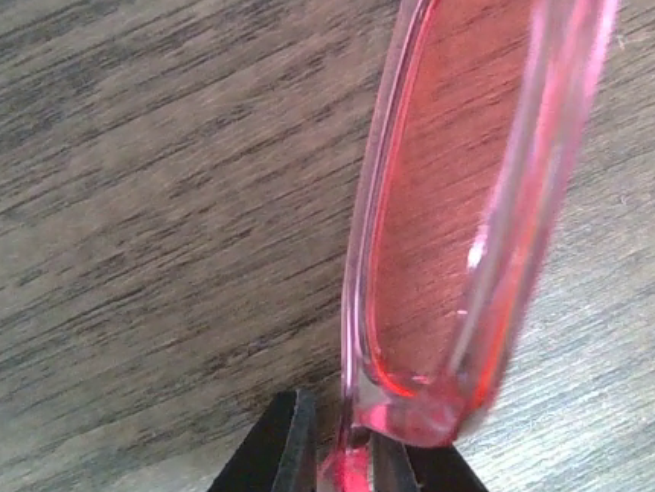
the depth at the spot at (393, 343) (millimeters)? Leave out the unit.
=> 99
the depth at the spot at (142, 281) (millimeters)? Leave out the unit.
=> 91
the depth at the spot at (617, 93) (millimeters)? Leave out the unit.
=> 89
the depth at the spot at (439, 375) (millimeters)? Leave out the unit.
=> 102
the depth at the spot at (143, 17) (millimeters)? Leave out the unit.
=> 81
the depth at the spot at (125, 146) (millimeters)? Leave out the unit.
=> 86
